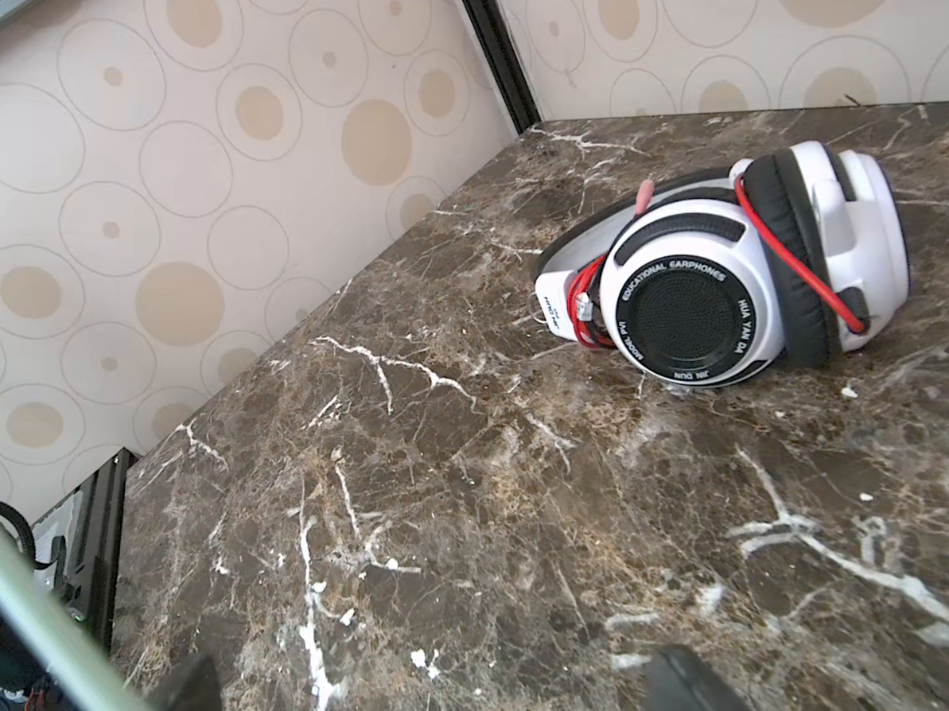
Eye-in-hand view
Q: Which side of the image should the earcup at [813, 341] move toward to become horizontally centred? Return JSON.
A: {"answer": "left"}
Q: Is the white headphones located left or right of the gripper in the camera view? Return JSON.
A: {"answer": "right"}
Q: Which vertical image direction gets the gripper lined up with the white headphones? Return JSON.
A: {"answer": "up"}
